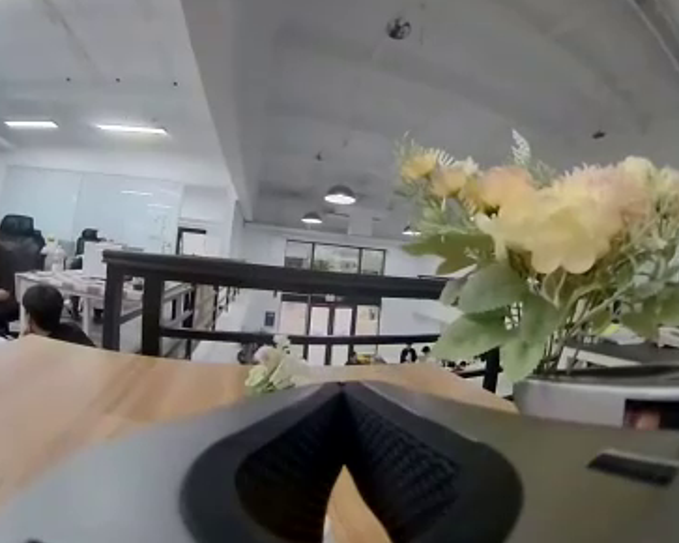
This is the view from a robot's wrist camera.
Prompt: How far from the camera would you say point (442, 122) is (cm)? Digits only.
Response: 414.9

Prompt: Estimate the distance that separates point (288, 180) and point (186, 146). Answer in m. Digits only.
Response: 2.104

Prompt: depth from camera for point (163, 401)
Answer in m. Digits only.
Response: 0.452

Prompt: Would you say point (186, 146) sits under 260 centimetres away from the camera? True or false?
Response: false

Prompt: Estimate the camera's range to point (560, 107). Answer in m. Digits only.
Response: 3.161

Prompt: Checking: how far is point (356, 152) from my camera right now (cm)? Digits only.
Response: 542.3

